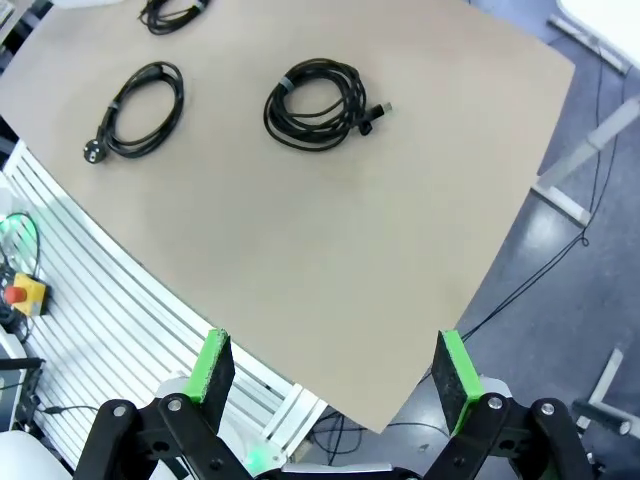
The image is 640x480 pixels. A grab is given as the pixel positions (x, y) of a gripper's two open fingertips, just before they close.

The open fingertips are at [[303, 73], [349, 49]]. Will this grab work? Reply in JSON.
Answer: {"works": false, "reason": "finger_hits_object"}

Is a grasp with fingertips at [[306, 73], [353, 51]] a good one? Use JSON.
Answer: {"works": false, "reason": "finger_hits_object"}

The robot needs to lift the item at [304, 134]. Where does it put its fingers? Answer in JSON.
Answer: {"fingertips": [[320, 92], [368, 68]]}

